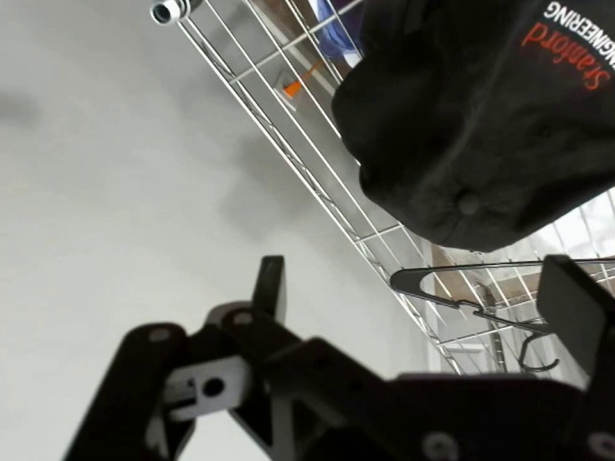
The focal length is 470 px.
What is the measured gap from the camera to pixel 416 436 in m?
0.070

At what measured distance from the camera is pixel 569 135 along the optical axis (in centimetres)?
28.7

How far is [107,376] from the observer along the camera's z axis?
0.316 feet

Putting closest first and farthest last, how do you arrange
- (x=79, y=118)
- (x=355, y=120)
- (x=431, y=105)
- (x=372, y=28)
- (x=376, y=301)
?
(x=431, y=105) < (x=355, y=120) < (x=372, y=28) < (x=79, y=118) < (x=376, y=301)

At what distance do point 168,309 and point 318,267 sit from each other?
0.369 meters

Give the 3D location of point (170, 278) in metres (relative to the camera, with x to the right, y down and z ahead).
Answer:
(-0.198, 0.070, 0.687)

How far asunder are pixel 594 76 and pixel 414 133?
0.108 m

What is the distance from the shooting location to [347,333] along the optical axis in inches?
37.02

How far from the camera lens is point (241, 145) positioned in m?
0.944

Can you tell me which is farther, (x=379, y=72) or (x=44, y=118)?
(x=44, y=118)

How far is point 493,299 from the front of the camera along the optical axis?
624 mm

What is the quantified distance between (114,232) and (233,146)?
1.114ft

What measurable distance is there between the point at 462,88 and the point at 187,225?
0.570m

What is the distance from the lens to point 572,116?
0.928 feet

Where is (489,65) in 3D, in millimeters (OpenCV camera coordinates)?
(99, -90, 254)

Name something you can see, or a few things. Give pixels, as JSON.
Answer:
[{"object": "hanger", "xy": [405, 280]}]

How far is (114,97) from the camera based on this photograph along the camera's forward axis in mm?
753

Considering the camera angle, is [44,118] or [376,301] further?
[376,301]
